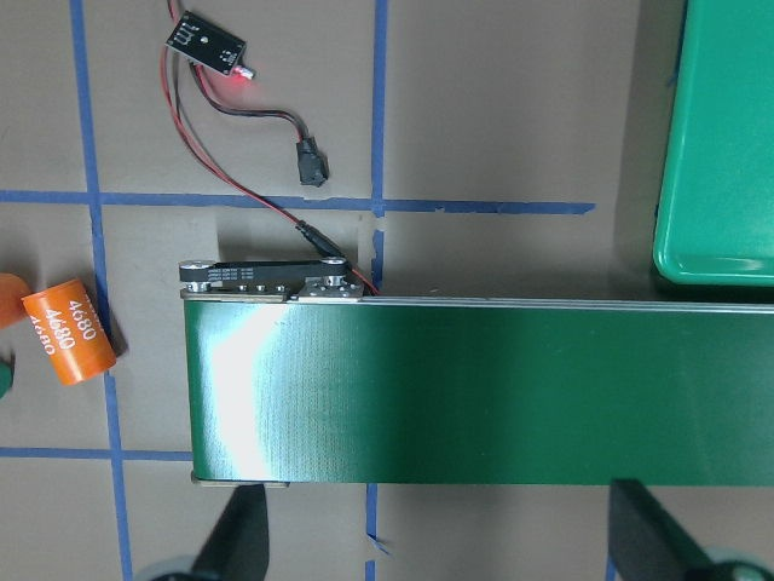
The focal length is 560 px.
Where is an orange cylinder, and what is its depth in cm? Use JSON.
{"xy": [63, 315], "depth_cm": 45.4}
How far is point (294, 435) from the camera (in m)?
0.444
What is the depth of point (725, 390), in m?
0.436
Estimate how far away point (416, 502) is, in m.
0.541
